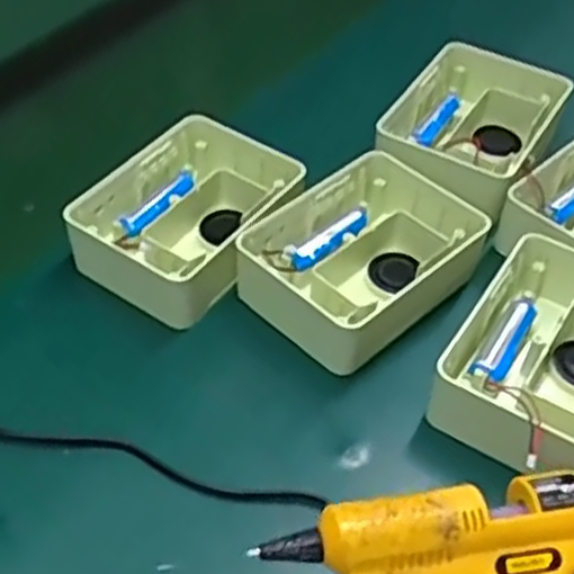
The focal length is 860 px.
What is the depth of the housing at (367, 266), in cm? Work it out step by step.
Opposite edges: (271, 324), (443, 189)
True size ≈ 14.4 cm
Size in pixels = √((443 - 271)² + (324 - 189)²) = 219 px
Distance = focal length · true size / size in pixels = 860 · 14.4 / 219 = 56.5 cm
